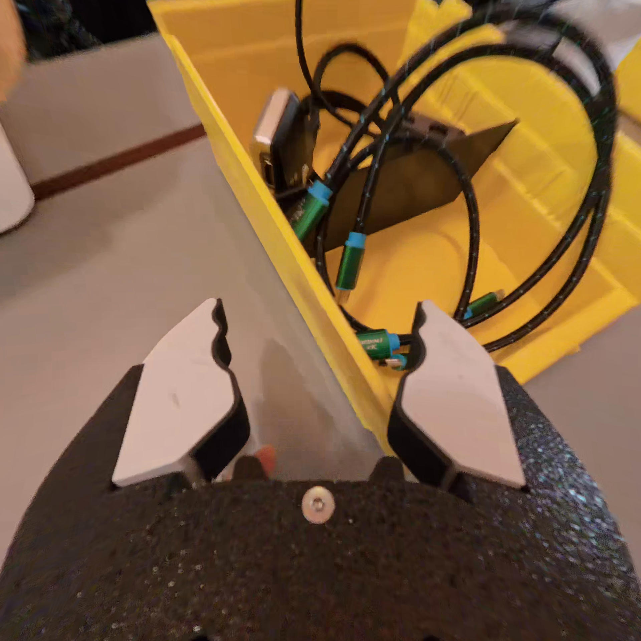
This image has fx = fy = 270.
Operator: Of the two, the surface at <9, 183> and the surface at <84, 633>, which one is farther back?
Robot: The surface at <9, 183> is more distant.
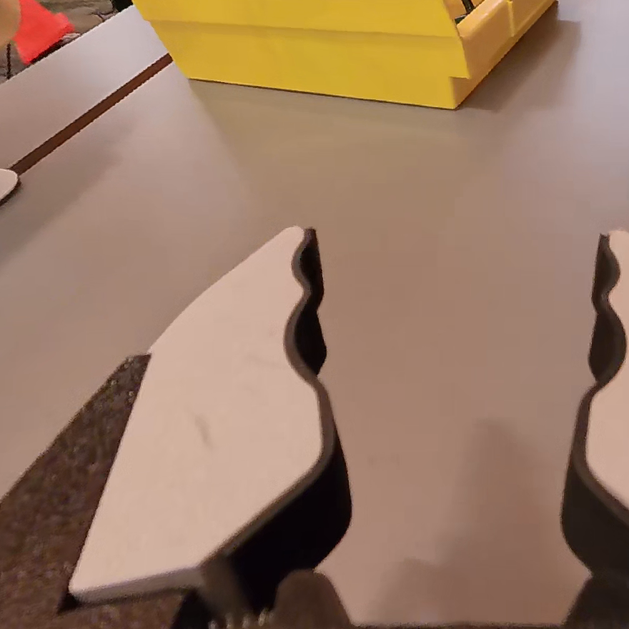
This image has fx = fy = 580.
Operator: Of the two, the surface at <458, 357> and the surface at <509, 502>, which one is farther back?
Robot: The surface at <458, 357> is more distant.
